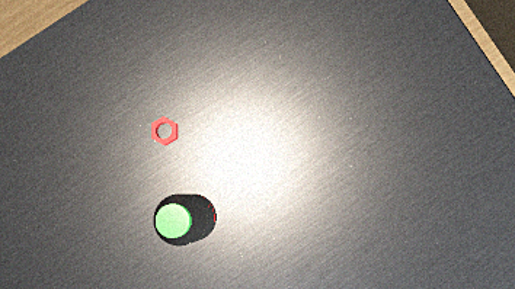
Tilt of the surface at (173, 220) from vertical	90°
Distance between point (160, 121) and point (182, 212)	0.151 metres
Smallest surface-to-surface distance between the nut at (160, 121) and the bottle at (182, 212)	0.054 metres
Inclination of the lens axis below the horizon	85°
